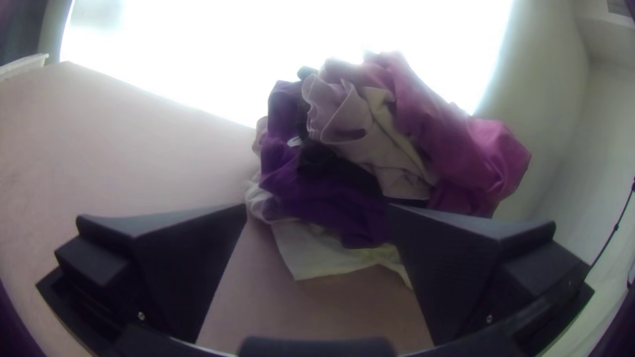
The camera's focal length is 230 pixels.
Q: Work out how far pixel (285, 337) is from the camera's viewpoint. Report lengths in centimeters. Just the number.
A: 14.7
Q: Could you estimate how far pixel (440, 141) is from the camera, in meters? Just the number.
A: 0.212
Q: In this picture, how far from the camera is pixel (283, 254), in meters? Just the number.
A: 0.229
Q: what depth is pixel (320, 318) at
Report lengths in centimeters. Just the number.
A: 17.6
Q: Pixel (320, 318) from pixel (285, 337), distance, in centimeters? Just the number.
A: 4.3
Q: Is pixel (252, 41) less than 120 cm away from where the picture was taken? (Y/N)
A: Y
